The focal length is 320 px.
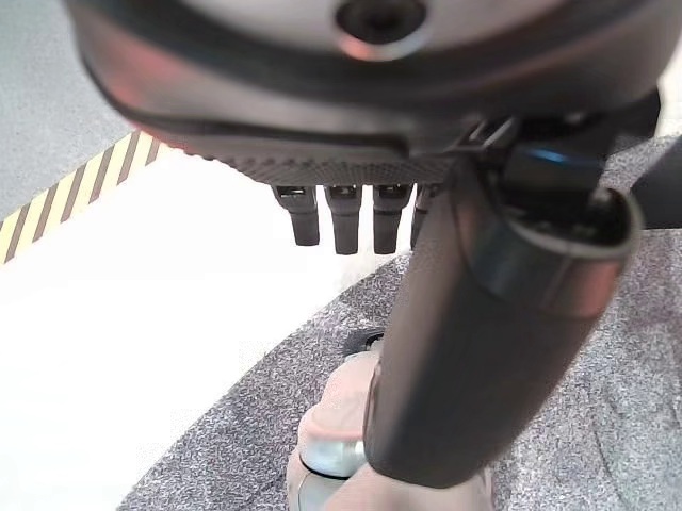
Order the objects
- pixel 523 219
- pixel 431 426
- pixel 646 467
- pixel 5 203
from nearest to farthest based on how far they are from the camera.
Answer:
pixel 523 219, pixel 431 426, pixel 646 467, pixel 5 203

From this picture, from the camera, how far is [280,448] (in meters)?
0.467

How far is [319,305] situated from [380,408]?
0.433 m

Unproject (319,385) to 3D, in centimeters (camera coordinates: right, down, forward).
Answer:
(-5.7, 17.7, 48.2)

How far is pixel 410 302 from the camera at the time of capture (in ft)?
0.216

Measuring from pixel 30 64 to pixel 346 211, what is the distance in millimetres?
864

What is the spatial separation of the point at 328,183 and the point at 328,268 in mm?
433

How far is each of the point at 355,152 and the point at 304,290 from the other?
18.26 inches

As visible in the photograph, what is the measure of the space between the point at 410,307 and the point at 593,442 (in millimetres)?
564

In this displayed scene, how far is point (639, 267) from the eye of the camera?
0.501m

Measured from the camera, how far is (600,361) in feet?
1.565

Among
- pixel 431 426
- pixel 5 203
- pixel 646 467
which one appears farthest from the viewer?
pixel 5 203

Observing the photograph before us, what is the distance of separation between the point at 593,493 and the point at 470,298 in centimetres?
59.2

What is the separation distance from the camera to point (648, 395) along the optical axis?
1.539ft

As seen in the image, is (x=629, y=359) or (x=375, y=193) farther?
(x=629, y=359)

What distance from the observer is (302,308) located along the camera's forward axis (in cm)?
50.8

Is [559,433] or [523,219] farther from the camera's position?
[559,433]

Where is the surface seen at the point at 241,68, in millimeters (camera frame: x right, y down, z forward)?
(-17, -30, 48)

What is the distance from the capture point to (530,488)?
449 millimetres

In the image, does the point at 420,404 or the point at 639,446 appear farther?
the point at 639,446

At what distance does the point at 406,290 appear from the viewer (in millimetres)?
70

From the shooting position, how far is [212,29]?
4.4 cm

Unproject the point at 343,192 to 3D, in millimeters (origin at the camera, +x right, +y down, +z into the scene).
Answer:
(-8, -42, 178)
